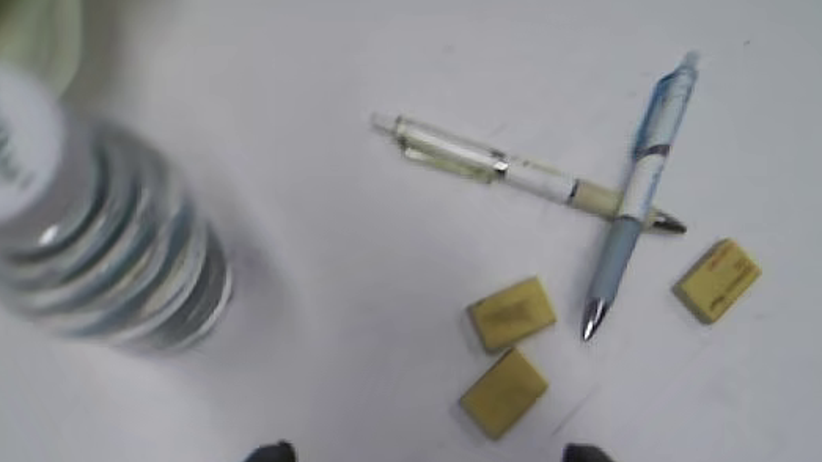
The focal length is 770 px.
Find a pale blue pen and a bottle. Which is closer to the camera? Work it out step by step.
Pale blue pen: at (659, 126), depth: about 34.1 cm
Bottle: at (80, 227), depth: about 17.6 cm
Comparison: 17.6 < 34.1
Closer: bottle
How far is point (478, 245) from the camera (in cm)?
33.1
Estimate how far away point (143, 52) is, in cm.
32.7
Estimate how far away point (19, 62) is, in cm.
31.6
